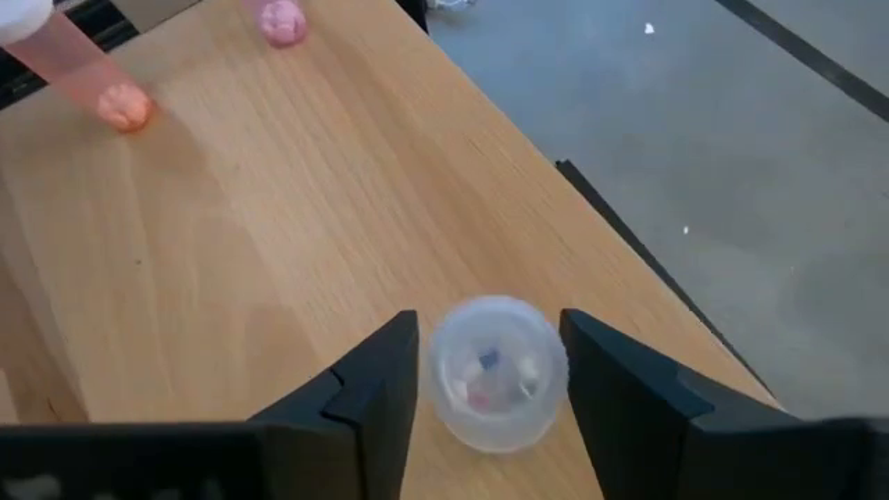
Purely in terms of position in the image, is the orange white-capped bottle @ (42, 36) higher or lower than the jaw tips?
In the image, the orange white-capped bottle @ (42, 36) appears higher than the jaw tips.
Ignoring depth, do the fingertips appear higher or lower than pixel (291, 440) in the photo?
The fingertips are higher in the photo.
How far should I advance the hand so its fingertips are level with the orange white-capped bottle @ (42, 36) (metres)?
Measured along the approach axis, the fingertips are short of the orange white-capped bottle @ (42, 36) by 0.081 m.
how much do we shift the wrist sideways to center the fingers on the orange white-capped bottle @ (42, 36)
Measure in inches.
The left-right offset of the orange white-capped bottle @ (42, 36) with respect to the end effector is 6.2 in to the left.
